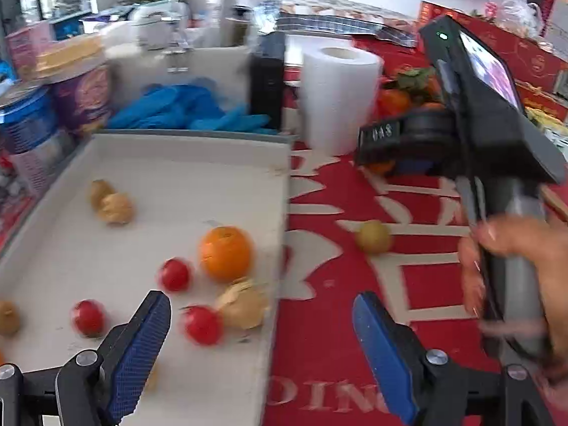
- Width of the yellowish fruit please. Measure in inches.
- 1.1 in
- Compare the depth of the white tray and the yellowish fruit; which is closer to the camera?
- the yellowish fruit
